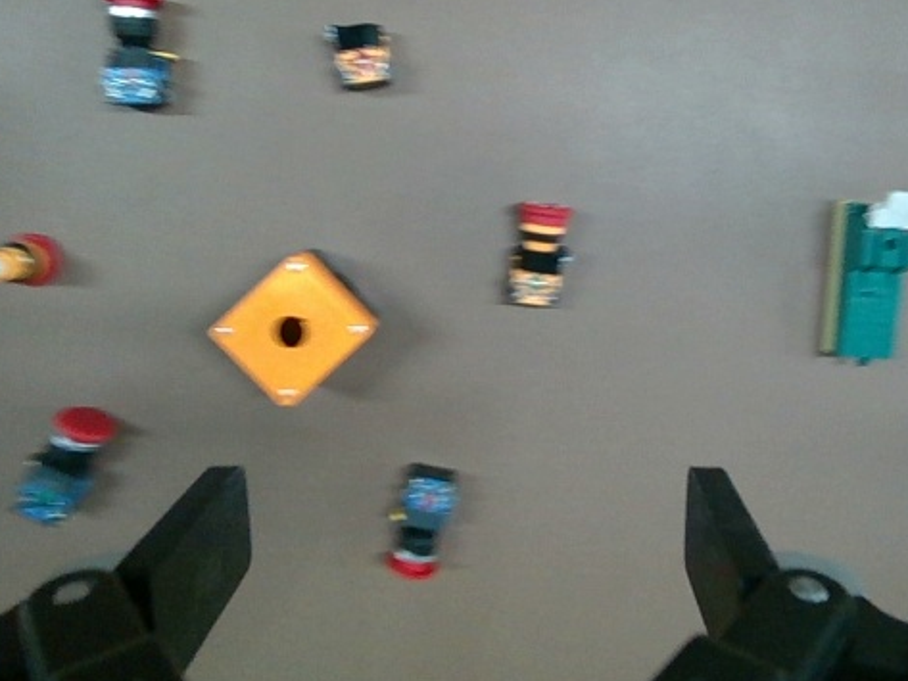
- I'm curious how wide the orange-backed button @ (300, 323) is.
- I'd say 3.4 in.
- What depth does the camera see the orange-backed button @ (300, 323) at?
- 19.9 in from the camera.
